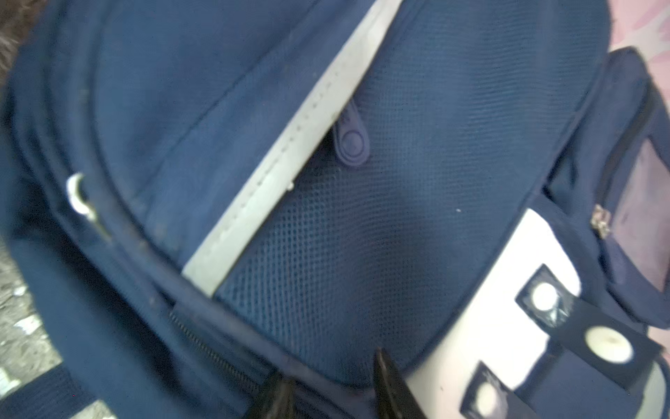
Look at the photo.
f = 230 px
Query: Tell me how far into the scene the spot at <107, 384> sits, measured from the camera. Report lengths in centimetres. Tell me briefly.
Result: The z-distance from the camera to the spot at <107, 384> is 8.5 cm.
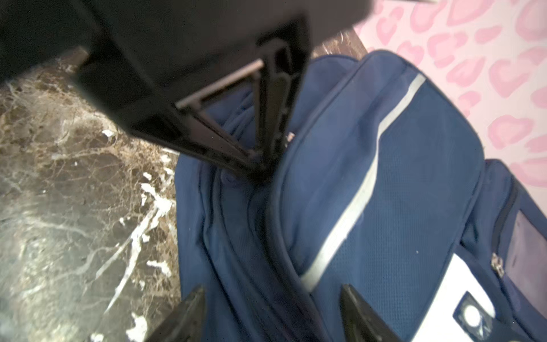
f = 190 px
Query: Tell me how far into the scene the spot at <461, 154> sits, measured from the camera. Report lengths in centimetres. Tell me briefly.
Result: The z-distance from the camera to the spot at <461, 154> is 18.9 cm.
